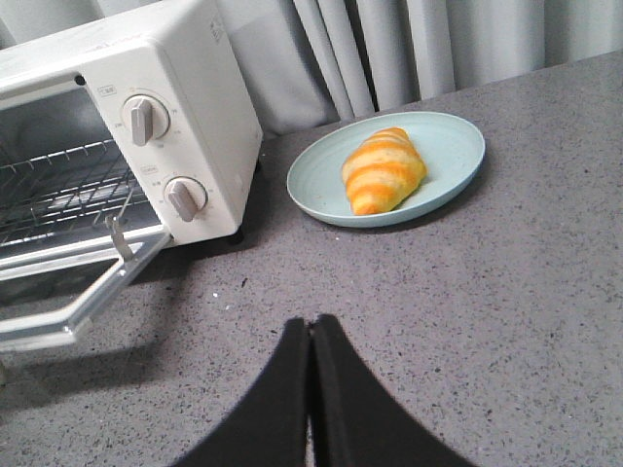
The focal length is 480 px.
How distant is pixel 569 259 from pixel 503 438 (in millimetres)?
148

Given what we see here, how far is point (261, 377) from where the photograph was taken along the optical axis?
85mm

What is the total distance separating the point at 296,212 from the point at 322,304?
14.4cm

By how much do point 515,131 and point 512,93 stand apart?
96 millimetres

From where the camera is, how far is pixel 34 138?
2.104ft

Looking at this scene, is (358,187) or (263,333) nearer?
(263,333)

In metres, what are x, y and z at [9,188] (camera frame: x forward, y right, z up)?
(0.599, -0.381, 0.044)

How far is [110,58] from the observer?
360 mm

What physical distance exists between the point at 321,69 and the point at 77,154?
34.7cm

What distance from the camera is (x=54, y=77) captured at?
37.8 cm

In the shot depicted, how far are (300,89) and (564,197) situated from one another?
1.250ft

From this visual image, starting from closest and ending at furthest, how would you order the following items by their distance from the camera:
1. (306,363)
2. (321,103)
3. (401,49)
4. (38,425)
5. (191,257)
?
1. (306,363)
2. (38,425)
3. (191,257)
4. (401,49)
5. (321,103)

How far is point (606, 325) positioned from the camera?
29.0cm

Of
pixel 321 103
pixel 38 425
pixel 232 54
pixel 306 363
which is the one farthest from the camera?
pixel 321 103

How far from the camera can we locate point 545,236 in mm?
364

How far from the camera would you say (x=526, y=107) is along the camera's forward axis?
0.535m

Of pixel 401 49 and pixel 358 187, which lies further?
pixel 401 49

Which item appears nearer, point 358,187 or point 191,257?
point 358,187

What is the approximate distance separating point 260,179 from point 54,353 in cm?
27.9

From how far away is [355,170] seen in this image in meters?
0.453

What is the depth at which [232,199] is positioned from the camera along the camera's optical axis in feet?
1.440

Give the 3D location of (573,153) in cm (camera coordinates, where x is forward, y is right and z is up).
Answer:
(44.0, 23.7, 6.4)

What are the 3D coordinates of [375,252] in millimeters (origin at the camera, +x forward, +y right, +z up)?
(406, 51, -25)
